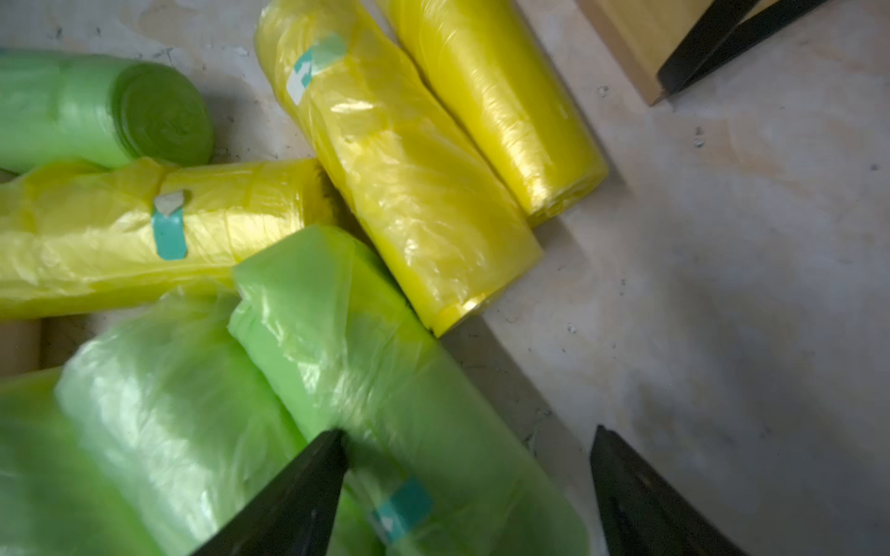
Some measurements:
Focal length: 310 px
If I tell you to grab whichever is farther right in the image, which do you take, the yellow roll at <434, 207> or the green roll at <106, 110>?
the yellow roll
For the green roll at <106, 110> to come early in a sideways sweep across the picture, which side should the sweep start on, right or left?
left
